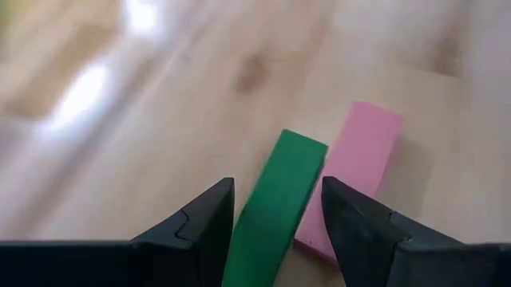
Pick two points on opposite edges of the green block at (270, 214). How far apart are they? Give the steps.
Physical size ≈ 2.4 cm
Edge pixels: (246, 204), (298, 225)
Size in the image = √((298 - 246)² + (225 - 204)²) = 56 px
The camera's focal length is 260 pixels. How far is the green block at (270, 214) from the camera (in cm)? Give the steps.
Depth = focal length · physical size / size in the image = 260 · 2.4 / 56 = 11.1 cm
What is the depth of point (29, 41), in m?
0.188
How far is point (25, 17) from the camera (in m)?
0.200
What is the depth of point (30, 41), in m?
0.188
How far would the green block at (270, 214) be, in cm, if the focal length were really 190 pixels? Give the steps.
Depth = focal length · physical size / size in the image = 190 · 2.4 / 56 = 8.1 cm
